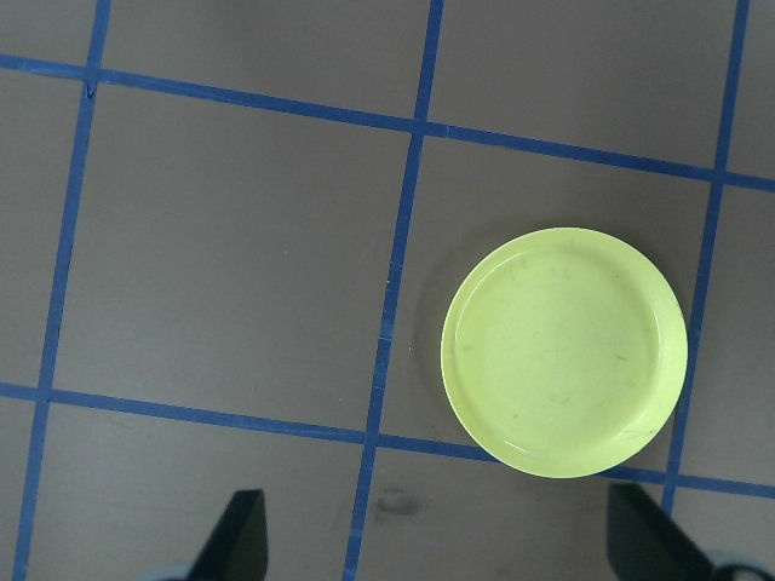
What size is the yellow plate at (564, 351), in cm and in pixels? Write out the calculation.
Physical span ≈ 18.5 cm
Edges: (564, 228), (564, 477)
Span in pixels = 477 − 228 = 249 px
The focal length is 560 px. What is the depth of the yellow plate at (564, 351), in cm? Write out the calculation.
Depth = focal length × physical span / span in pixels = 560 × 18.5 / 249 = 41.6 cm
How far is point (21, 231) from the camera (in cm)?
40.6
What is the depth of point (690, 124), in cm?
42.7
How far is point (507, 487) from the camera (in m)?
0.43
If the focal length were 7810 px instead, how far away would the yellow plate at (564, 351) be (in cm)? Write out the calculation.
Depth = focal length × physical span / span in pixels = 7810 × 18.5 / 249 = 580.3 cm
